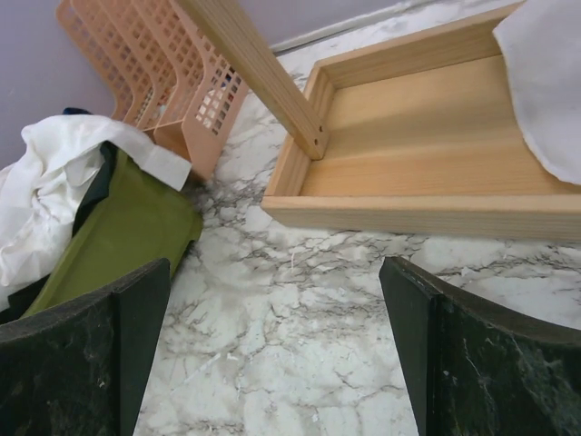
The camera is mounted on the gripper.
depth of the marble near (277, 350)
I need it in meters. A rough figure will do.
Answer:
Around 0.39 m.
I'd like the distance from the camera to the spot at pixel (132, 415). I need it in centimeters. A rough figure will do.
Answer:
Maybe 11 cm.
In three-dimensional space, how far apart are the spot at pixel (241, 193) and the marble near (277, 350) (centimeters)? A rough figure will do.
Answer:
Best guess: 25 cm.
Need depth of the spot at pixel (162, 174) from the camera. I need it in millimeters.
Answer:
I'd say 487 mm.
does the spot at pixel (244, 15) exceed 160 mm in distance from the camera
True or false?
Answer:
True.
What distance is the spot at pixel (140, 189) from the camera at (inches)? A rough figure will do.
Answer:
Close to 18 in.
